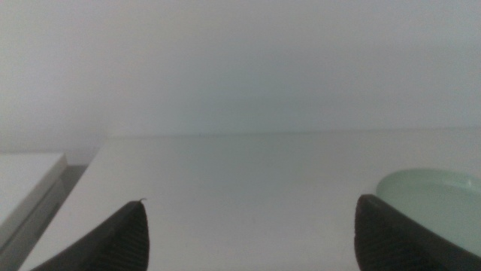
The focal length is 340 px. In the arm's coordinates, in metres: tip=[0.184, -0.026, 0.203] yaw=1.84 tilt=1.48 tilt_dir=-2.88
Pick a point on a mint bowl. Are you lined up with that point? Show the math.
Mint bowl: at (437, 200)
Where the gripper would land, going straight down: below the picture
Gap right in the picture ~ 0.272 m
Gap up in the picture ~ 0.284 m
Picture right, in the arm's axes = (cos(yaw), sin(yaw)) = (cos(1.84), sin(1.84)) = (-0.266, 0.964)
Picture up, in the arm's axes = (-sin(yaw), cos(yaw)) = (-0.964, -0.266)
Move = gap right * picture right + gap up * picture up = 0.272 * (-0.266, 0.964) + 0.284 * (-0.964, -0.266) = (-0.346, 0.187) m
New position = tip + move = (0.184, -0.026) + (-0.346, 0.187) = (-0.162, 0.161) m
Length of the move = sqrt((-0.346)**2 + 0.187**2) = 0.393 m
Lined up (within 0.02 m)? 0.393 >= 0.02, so no
